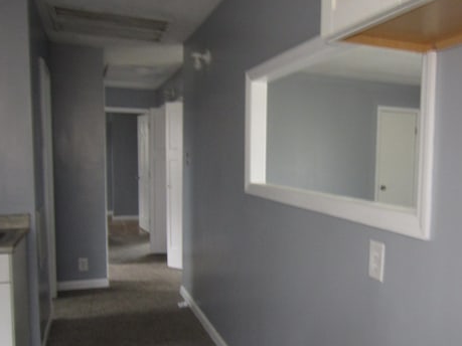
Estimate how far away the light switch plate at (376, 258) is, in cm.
150.9
